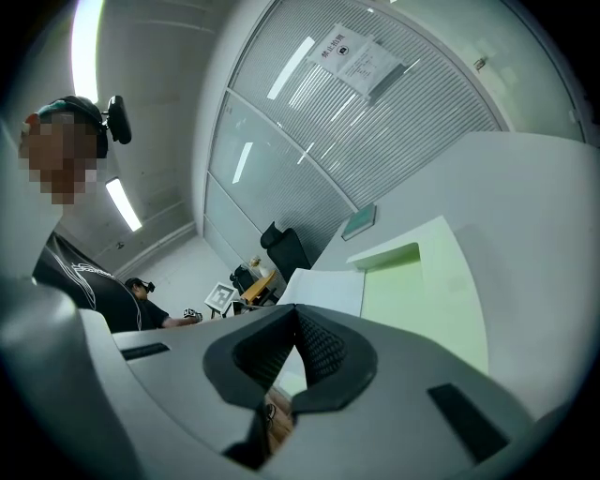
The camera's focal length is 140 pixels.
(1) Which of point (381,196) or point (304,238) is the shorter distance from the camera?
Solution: Point (381,196).
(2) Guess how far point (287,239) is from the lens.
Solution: Roughly 1.34 metres.
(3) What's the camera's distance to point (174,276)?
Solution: Roughly 2.81 metres.
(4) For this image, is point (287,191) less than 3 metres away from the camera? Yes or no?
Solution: Yes.
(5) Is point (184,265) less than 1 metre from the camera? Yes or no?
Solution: No.
